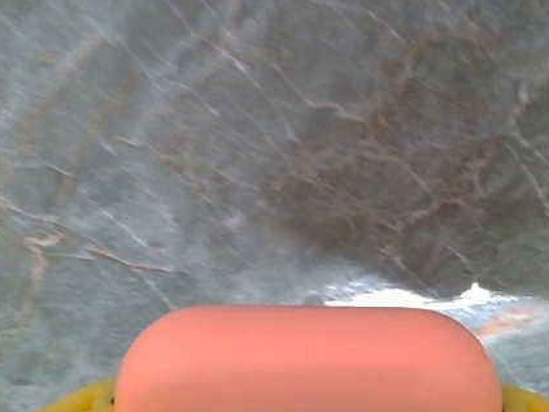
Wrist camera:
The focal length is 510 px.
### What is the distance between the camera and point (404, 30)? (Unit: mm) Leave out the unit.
93

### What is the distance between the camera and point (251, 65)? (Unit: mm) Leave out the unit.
107

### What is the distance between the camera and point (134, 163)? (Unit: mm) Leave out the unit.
129

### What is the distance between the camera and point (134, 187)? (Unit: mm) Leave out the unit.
132

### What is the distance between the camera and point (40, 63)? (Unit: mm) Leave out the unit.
126

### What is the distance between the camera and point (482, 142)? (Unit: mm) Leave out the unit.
96

